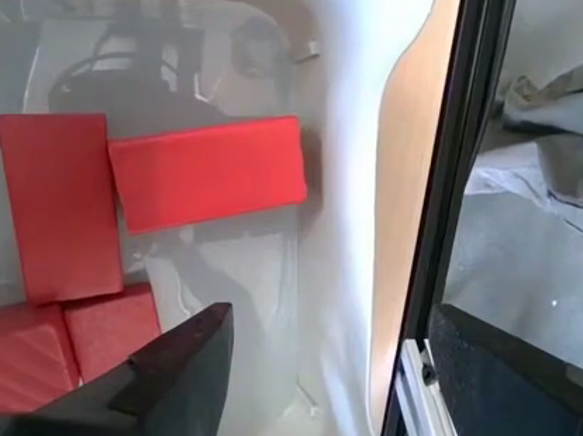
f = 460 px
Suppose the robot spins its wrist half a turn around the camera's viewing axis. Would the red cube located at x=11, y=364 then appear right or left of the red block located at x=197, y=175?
right
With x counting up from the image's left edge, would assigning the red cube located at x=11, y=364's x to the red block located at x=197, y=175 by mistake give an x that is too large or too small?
too small
